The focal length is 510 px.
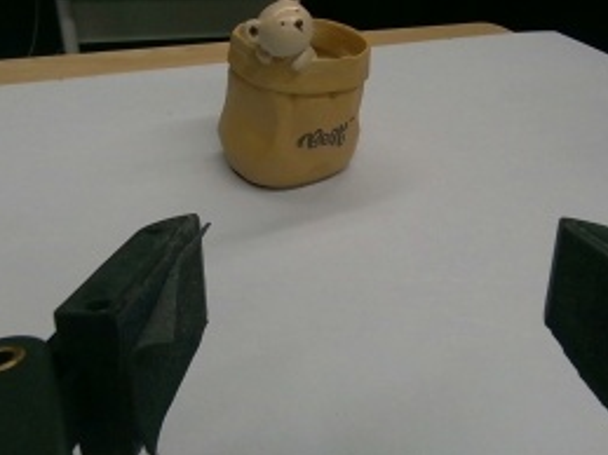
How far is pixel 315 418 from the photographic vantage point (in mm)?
186

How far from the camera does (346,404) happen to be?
0.19 m

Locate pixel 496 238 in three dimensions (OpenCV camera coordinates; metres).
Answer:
(0.110, 0.006, 0.287)

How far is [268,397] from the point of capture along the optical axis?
0.629ft

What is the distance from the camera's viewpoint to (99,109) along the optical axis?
0.35 m

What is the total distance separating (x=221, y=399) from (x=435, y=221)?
16.3cm

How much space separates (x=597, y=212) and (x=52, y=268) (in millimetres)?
315

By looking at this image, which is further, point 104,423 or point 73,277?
point 73,277

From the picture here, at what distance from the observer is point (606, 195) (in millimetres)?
336

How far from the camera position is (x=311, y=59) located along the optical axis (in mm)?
257

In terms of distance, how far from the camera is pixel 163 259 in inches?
3.11

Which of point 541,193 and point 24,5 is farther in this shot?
point 24,5

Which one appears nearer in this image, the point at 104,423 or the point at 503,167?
the point at 104,423

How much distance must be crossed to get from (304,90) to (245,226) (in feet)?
0.25

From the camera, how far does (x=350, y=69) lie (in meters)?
0.27

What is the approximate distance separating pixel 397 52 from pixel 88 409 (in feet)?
1.67

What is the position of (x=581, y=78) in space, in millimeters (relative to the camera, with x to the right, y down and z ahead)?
(289, -155, 515)

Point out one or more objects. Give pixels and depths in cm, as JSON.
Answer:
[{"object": "tan sack-shaped pot", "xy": [294, 106], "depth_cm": 26.9}]
